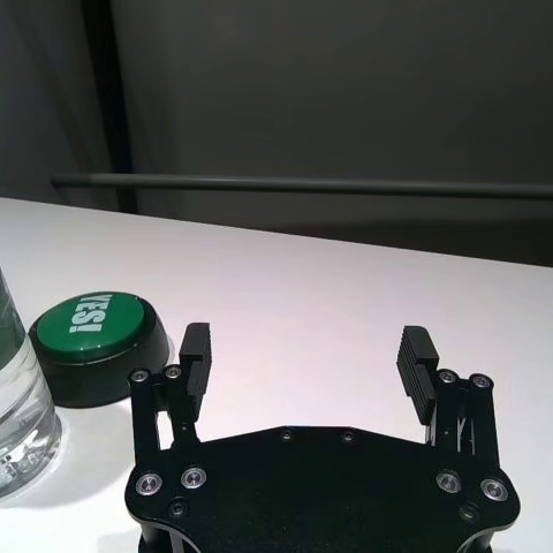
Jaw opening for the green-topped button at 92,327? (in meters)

Approx. 0.059 m

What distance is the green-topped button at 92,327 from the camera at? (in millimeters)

Approx. 251 mm

